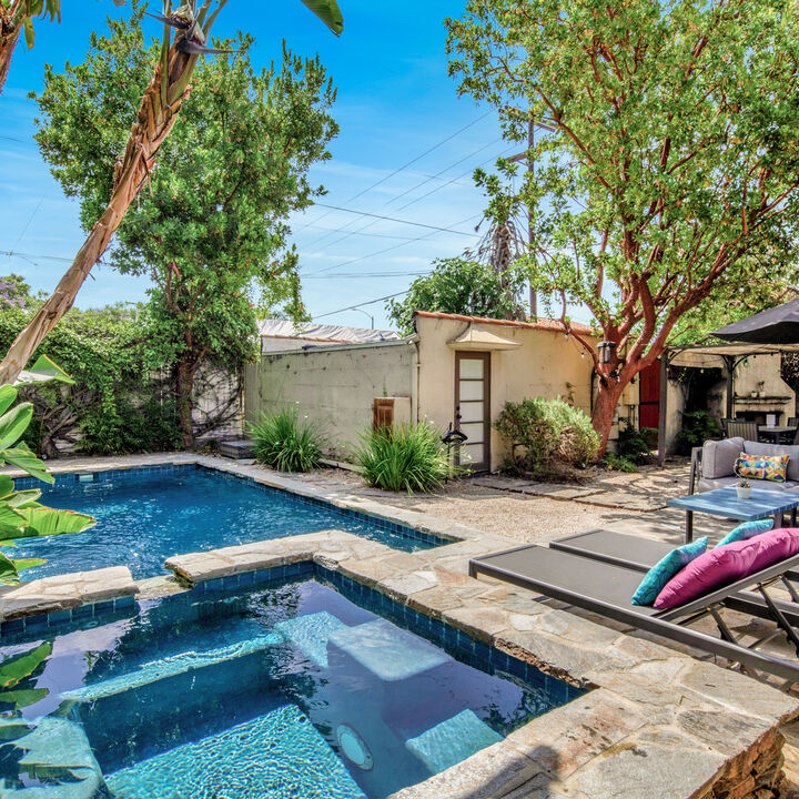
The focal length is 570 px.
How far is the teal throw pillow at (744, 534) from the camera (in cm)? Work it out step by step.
Edges: (719, 541), (773, 527)
Actual span: about 30.7 cm
Apparent span = sqrt((773 - 719)^2 + (541 - 527)^2) = 56 px
Depth = focal length * actual span / apparent span = 570 * 30.7 / 56 = 312.5 cm
